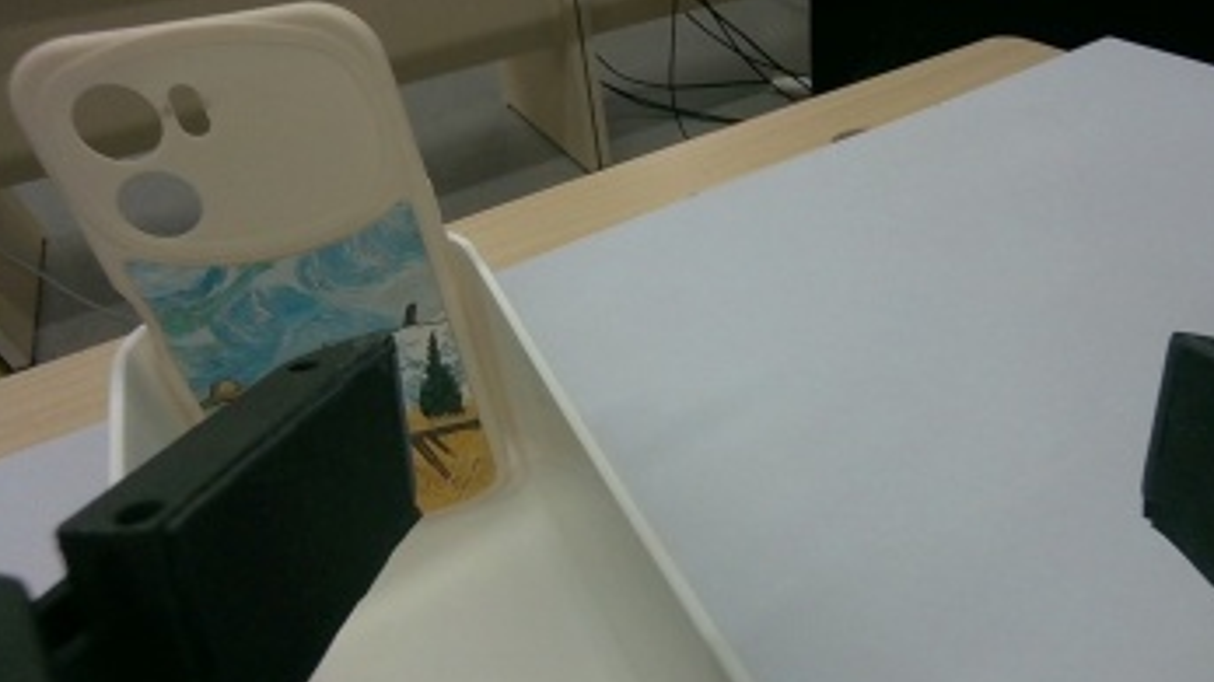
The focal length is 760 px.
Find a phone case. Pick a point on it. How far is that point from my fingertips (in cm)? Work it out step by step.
Where the fingertips would meet: pixel (780, 355), depth: about 11.4 cm
Phone case: pixel (229, 117), depth: about 18.7 cm
Ahead = object depth - fingertip depth = 18.7 - 11.4 = 7.3 cm
Right of the fingertips: about -13.0 cm
Down from the fingertips: about -5.4 cm
Total distance = sqrt(ahead^2 + right^2 + down^2) = sqrt(7.3^2 + (-13.0)^2 + (-5.4)^2) = 15.9 cm
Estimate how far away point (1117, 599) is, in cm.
23.7
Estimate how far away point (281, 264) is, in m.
0.21
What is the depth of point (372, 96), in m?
0.20
